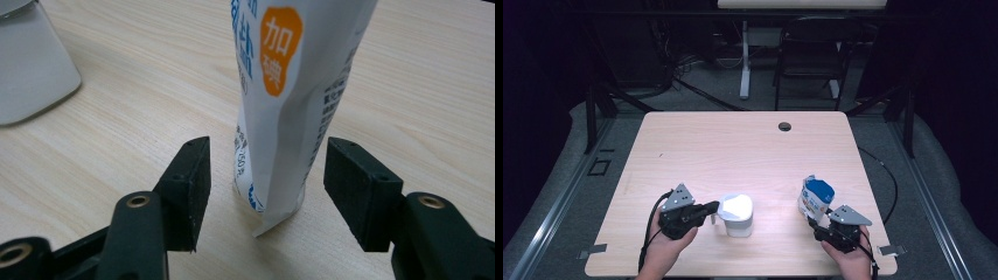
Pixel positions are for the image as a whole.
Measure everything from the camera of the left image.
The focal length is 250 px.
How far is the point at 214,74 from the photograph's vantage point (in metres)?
0.22

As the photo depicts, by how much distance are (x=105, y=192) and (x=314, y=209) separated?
0.405 feet

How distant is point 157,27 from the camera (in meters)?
0.27

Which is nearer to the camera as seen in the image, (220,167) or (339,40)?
(339,40)

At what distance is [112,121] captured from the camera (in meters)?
0.19

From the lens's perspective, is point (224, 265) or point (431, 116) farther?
point (431, 116)

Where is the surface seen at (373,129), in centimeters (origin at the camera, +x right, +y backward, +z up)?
(9.6, -19.0, 0.7)

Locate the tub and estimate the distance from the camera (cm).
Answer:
[29,64], 16.5 cm

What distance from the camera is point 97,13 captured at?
287mm

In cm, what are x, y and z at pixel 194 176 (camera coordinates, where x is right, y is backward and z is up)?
(-1.5, -7.2, -1.1)

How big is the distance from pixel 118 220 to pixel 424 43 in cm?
34.0

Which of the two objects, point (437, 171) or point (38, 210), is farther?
point (437, 171)

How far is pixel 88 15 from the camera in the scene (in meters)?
0.28

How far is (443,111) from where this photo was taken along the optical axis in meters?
0.21

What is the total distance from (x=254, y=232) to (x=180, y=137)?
0.08 m

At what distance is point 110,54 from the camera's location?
23.7cm

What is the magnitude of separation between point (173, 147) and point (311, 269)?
11.2 centimetres

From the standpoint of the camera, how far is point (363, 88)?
0.22 metres
